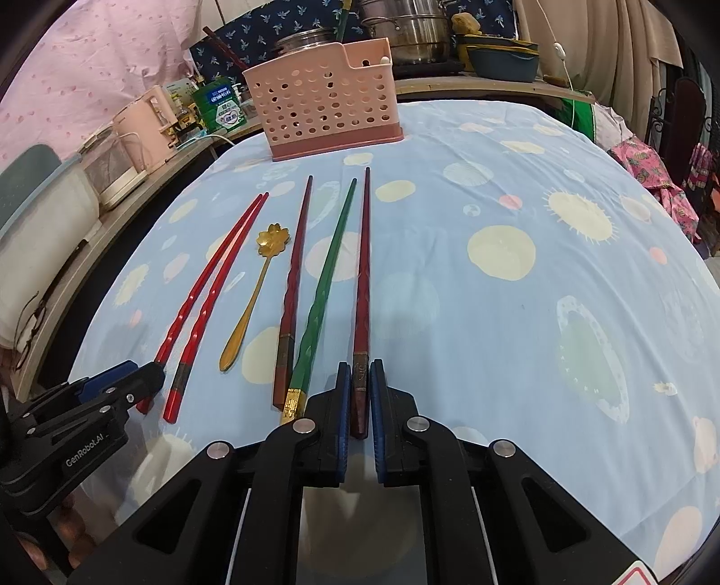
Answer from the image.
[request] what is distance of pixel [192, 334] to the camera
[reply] 16.2 cm
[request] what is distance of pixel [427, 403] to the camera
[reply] 11.1 cm
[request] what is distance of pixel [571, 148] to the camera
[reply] 23.7 cm
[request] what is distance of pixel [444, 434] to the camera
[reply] 7.0 cm
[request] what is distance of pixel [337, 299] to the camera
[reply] 15.8 cm
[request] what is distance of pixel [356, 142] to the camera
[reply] 31.4 cm
